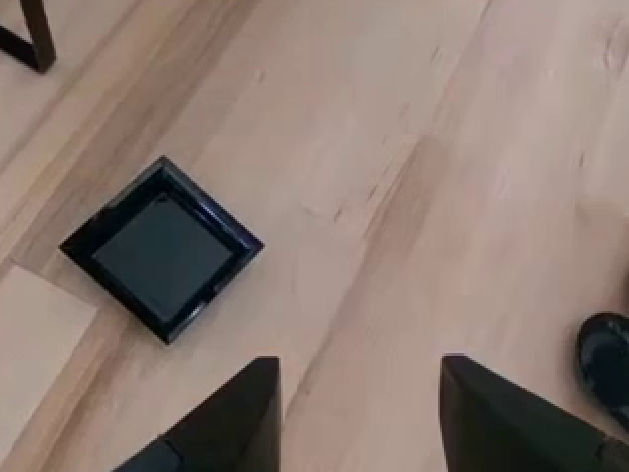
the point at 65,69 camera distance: 316 millimetres
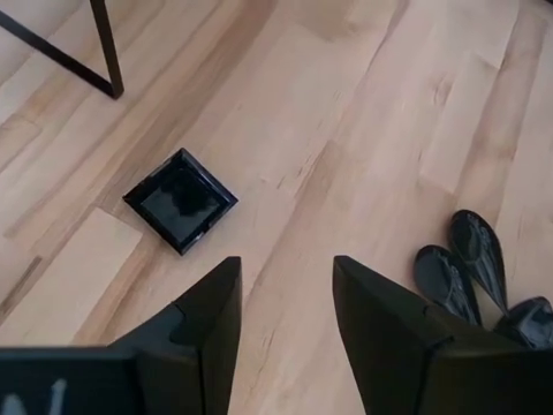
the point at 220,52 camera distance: 350 millimetres
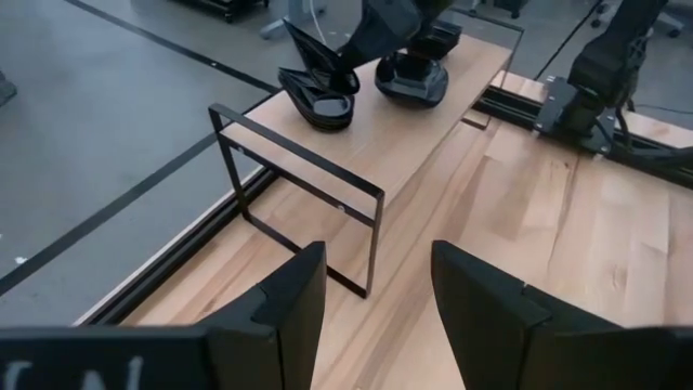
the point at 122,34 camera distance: 2467 millimetres
